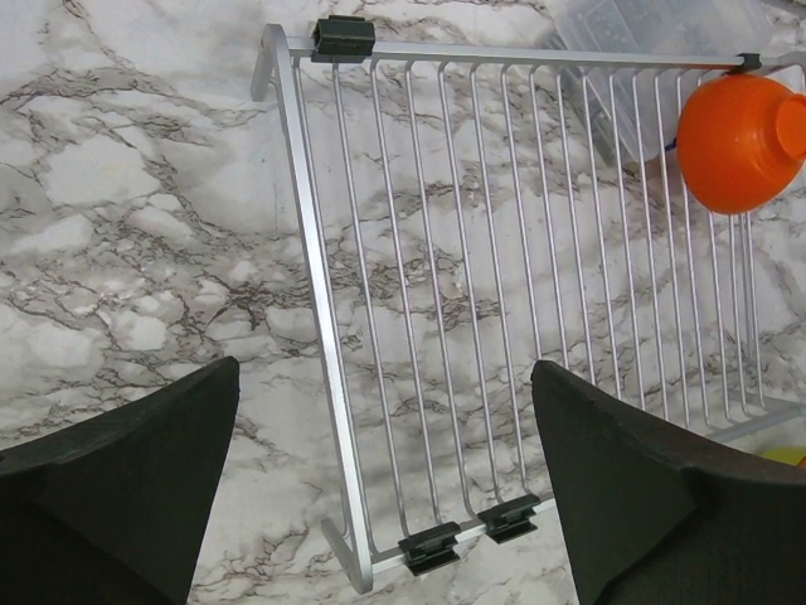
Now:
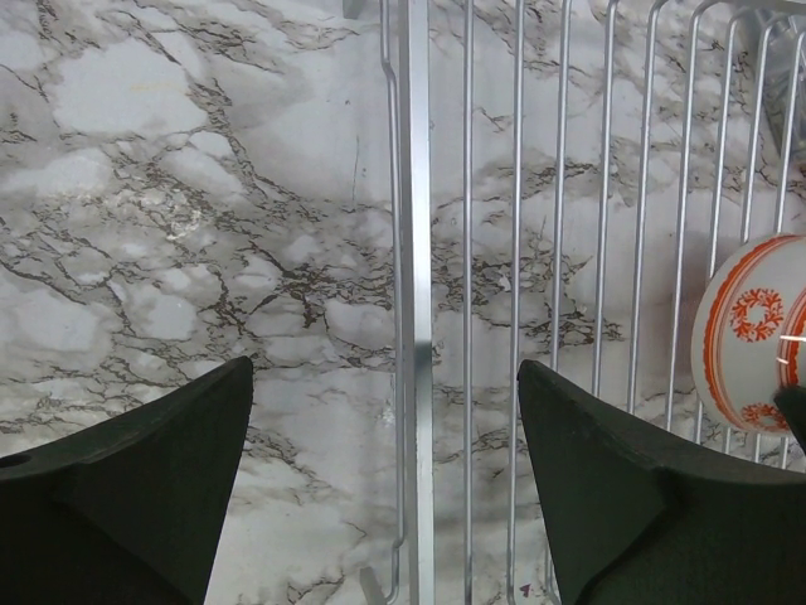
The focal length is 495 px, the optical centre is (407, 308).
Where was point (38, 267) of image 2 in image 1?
[42, 306]
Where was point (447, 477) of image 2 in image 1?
[380, 437]
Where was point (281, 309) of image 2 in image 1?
[231, 318]
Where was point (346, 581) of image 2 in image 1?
[311, 532]
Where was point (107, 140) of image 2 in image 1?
[87, 208]
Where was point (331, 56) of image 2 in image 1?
[247, 129]
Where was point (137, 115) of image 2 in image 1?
[108, 187]
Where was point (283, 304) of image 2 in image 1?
[233, 314]
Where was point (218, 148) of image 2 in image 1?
[170, 204]
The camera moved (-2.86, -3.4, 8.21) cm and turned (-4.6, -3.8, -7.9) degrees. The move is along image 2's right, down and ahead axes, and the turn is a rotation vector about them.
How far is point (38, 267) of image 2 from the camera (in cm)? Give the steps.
Match in image 1: (42, 306)
Lens distortion: small
Corrected for the turn = (42, 306) rotated by (4.6, 3.8, 7.9) degrees = (94, 221)
Disparity in x = 94 - 38 = 56 px
Pixels from centre = 94 - 407 = -313 px
Depth = (focal length * move right - pixels from centre * move ahead) / disparity = (495 * (-2.86) - (-313) * 8.21) / 56 = (-1415.7 - (-2569.73)) / 56 = 1154.03 / 56 = 20.6 cm
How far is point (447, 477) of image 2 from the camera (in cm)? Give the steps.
Match in image 1: (380, 437)
Lens distortion: small
Corrected for the turn = (380, 437) rotated by (4.6, 3.8, 7.9) degrees = (399, 393)
Disparity in y = 393 - 477 = -84 px
Pixels from centre = 393 - 308 = 85 px
Depth = (focal length * move down - pixels from centre * move ahead) / disparity = (495 * (-3.4) - 85 * 8.21) / (-84) = (-1683 - 697.85) / (-84) = -2380.85 / (-84) = 28.3 cm
